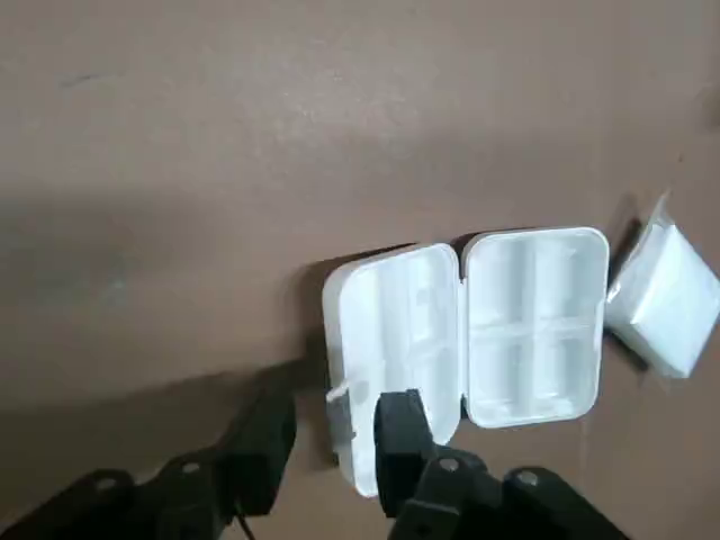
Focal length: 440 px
Input: Identify the one closer to the camera: the spot at <657, 512> or the triangular bandage at <671, 297>.
(a) the triangular bandage at <671, 297>
(b) the spot at <657, 512>
Output: a
Input: Compare the spot at <304, 300> with the medicine box at <536, 326>: which one is closer to the camera?
(a) the spot at <304, 300>
(b) the medicine box at <536, 326>
Output: a
Input: Quick one: depth of the spot at <83, 233>?
(a) 23 mm
(b) 84 mm
(c) 44 mm
(d) 159 mm
Output: d
Input: Give me the depth of the spot at <75, 452>.
(a) 173 mm
(b) 97 mm
Output: a
Input: How far apart are the medicine box at <536, 326> and the triangular bandage at <671, 297> in real space, point to point?
(a) 105 mm
(b) 51 mm
(c) 215 mm
(d) 25 mm
Output: a
